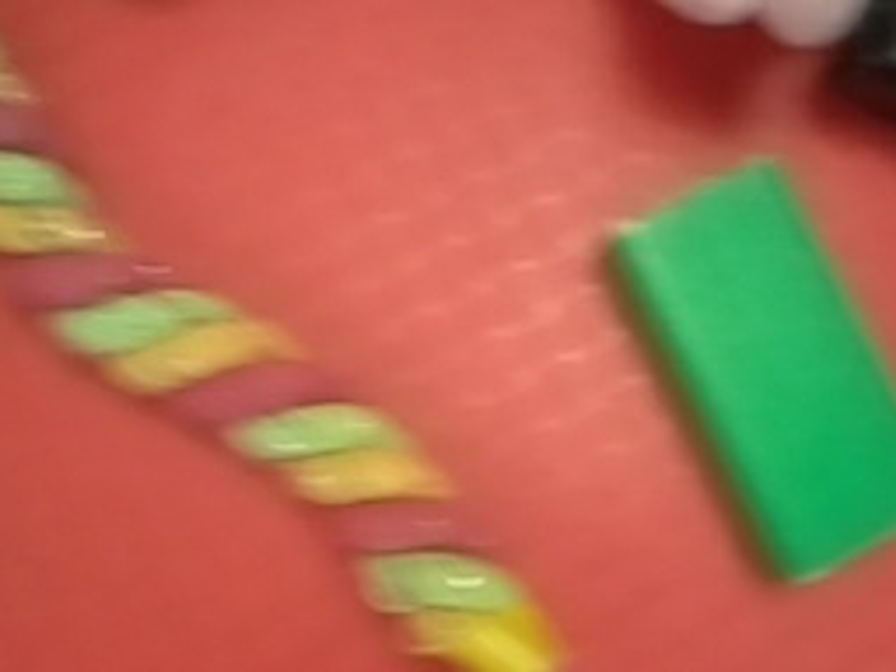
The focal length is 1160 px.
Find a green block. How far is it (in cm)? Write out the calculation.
Pixel: (778, 369)
Edges: (679, 196), (873, 552)
Span in the image = √((873 - 679)² + (552 - 196)²) = 405 px
Actual span ≈ 6.0 cm
Depth = focal length · actual span / span in the image = 1160 · 6.0 / 405 = 17.2 cm
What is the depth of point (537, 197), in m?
0.190
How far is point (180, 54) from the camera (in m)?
0.187
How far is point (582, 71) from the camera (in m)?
0.192
